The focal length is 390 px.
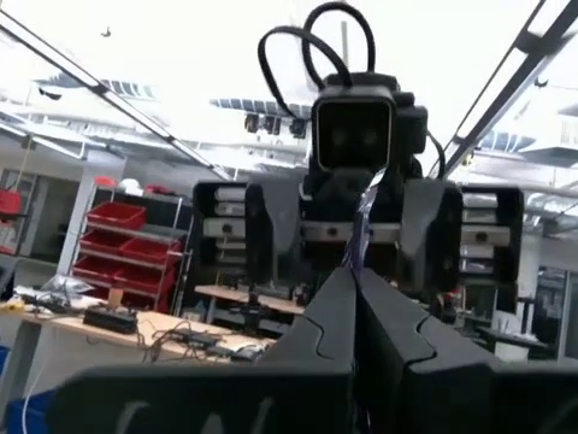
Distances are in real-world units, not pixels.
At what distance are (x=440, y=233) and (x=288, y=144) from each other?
4456 mm

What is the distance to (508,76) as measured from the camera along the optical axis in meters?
1.848

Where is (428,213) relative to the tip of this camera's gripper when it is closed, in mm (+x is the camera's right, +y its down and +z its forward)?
(48, -21, 73)

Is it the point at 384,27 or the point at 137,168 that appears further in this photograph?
the point at 137,168

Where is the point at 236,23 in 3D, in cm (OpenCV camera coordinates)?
(-41.1, -154.0, 314.5)

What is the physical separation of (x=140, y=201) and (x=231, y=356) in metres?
3.629

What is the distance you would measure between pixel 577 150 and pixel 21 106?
6136mm

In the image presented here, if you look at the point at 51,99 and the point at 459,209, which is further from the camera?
the point at 51,99

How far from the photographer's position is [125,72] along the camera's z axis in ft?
13.498

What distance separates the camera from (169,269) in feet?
15.205

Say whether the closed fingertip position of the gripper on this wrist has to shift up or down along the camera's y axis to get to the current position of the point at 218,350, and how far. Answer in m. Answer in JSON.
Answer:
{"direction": "down", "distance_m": 0.614}

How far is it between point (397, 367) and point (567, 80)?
3.793 metres

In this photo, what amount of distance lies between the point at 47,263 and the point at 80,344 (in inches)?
73.76

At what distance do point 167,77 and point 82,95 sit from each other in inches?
52.83

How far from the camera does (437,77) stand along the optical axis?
3.015 meters

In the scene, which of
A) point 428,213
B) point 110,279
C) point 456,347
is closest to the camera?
point 456,347

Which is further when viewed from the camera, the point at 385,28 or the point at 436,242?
the point at 385,28

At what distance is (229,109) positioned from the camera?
14.178 feet

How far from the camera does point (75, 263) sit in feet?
15.274

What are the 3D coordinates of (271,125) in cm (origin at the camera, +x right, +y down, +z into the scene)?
(-19.1, -104.6, 452.6)

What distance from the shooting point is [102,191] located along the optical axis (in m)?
5.022

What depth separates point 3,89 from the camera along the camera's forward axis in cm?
480.7

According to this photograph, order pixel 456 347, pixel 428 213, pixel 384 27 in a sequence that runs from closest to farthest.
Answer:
pixel 456 347
pixel 428 213
pixel 384 27

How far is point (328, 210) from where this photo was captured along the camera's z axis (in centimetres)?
22.3

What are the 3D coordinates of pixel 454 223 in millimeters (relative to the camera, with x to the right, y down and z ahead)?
(85, 3, 193)

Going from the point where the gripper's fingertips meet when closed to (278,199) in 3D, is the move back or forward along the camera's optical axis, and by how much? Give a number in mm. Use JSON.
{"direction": "forward", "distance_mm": 93}

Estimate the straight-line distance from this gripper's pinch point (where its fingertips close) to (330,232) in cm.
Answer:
11.2
